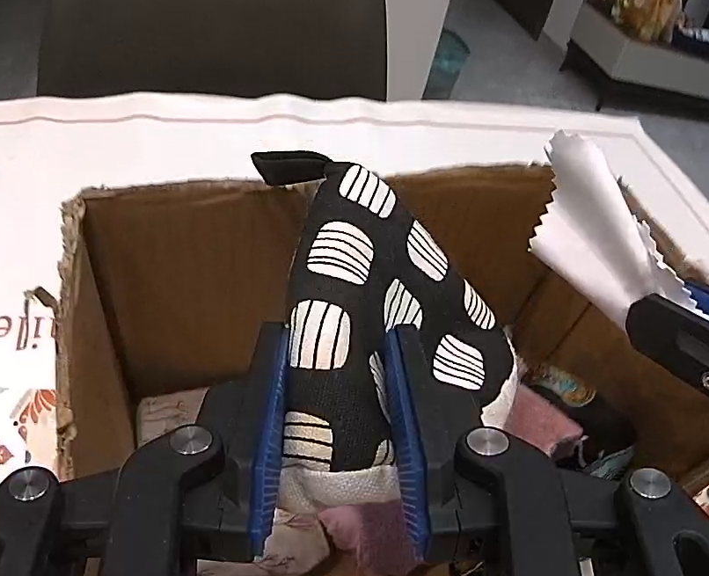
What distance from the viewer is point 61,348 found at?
12.6 cm

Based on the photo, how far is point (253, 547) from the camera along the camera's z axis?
7.2 centimetres

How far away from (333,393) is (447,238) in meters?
0.138

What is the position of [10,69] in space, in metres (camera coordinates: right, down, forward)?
(-1.270, -0.755, 1.575)

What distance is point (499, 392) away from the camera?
0.149 metres

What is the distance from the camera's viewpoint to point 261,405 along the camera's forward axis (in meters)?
0.094

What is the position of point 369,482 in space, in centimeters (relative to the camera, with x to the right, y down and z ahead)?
(0.4, 4.3, 11.5)

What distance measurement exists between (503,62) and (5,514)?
8.568 ft

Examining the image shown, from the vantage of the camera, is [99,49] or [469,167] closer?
[469,167]

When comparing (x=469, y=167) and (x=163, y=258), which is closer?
(x=163, y=258)

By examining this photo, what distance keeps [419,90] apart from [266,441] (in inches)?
60.08

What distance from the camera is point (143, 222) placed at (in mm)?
176

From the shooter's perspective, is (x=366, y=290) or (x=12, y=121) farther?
(x=12, y=121)

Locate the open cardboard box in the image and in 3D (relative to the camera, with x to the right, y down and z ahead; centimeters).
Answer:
(169, 274), at (-7.1, -0.4, 19.9)

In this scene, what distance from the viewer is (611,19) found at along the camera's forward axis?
196.2cm

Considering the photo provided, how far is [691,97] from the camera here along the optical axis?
2201 millimetres

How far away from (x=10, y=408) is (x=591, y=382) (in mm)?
313

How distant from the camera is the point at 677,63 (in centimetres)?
199.7
